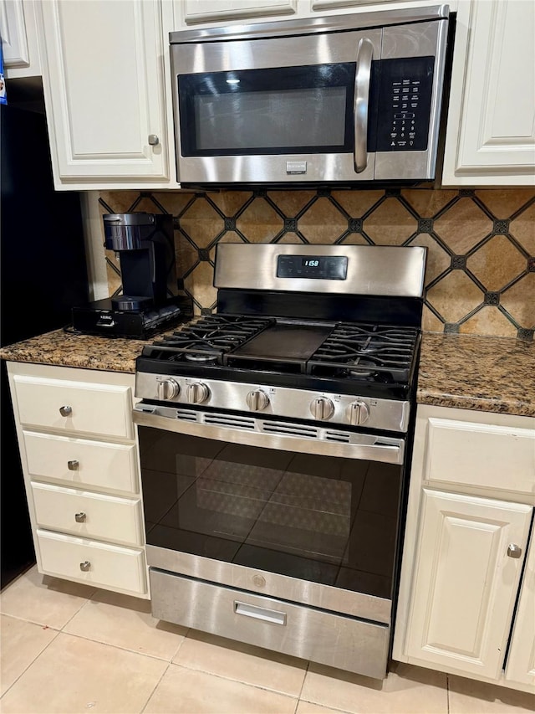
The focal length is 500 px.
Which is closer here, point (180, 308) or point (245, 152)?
point (245, 152)

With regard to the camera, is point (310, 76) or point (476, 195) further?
point (476, 195)

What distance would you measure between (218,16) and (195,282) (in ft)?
2.87

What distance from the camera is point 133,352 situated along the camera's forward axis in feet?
4.96

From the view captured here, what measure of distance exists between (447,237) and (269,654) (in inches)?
57.3

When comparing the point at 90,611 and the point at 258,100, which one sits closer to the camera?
the point at 258,100

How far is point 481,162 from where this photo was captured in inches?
51.9

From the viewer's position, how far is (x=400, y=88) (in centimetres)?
128

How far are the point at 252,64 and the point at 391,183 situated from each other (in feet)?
1.65

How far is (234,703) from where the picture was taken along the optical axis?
4.61ft

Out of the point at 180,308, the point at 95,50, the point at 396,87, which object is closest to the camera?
the point at 396,87

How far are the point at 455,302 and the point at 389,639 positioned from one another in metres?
1.06

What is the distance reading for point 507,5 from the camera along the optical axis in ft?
3.97

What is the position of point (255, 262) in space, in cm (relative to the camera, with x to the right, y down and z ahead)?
(-4, -34, 181)

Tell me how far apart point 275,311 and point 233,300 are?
6.6 inches

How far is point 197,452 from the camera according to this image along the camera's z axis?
1.38 metres

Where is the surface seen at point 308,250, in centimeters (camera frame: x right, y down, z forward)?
(14, -37, 174)

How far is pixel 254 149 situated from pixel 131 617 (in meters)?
1.57

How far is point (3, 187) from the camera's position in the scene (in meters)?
1.62

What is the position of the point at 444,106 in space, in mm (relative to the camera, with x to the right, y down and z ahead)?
(495, -700, 1397)

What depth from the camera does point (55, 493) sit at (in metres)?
1.67

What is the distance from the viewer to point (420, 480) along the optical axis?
126cm

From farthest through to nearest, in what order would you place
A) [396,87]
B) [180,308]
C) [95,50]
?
[180,308] → [95,50] → [396,87]
